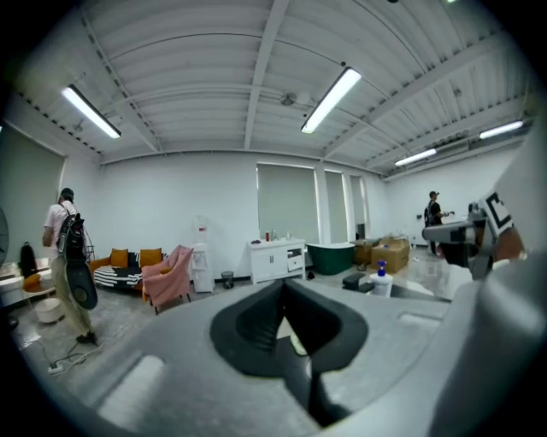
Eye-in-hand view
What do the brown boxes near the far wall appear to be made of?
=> They appear to be made of cardboard.
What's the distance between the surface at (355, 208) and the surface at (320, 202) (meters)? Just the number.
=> 1.32
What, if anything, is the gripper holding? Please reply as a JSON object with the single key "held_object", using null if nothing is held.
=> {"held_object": null}
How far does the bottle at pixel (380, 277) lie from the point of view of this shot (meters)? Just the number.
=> 0.39
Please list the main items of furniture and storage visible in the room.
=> The room contains a striped sofa, a pink armchair, a white cabinet, a dark green tub and some cardboard boxes.
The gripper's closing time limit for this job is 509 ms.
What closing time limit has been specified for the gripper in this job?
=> The specified closing time limit for the gripper is 509 ms.
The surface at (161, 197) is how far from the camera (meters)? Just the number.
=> 1.90
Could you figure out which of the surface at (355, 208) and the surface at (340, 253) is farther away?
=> surface at (355, 208)
